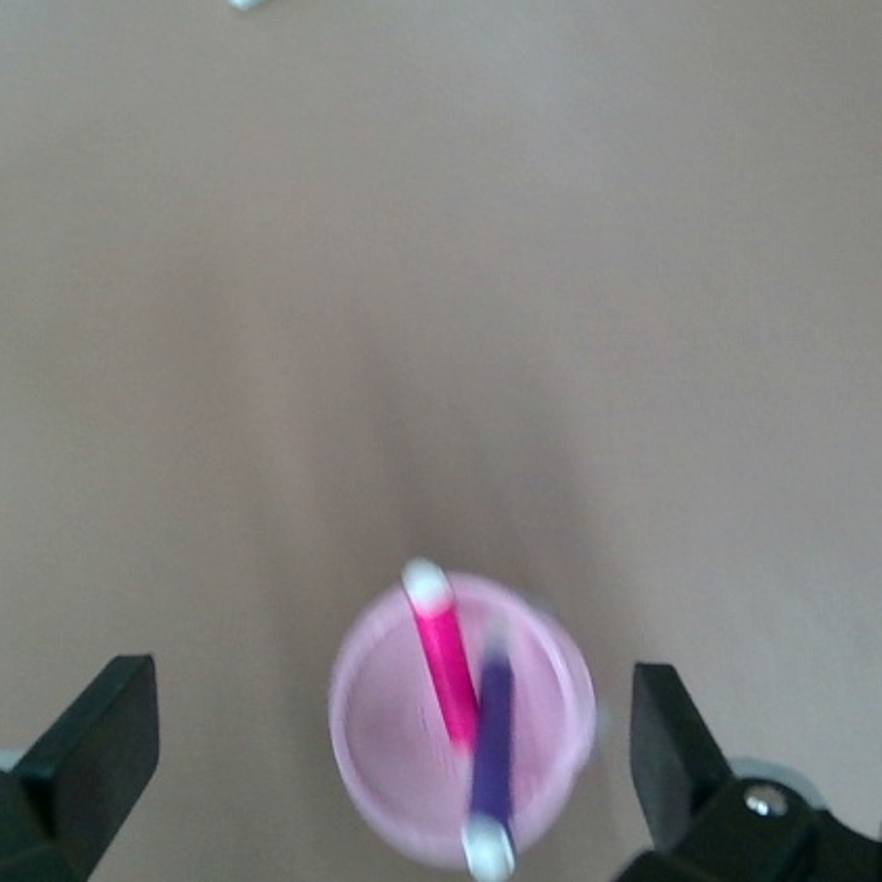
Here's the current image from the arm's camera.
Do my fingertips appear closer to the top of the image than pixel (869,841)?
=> yes
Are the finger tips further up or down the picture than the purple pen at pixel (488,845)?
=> up
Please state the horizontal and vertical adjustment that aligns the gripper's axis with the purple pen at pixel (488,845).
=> right by 2.1 cm; down by 8.7 cm
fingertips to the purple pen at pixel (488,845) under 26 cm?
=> yes
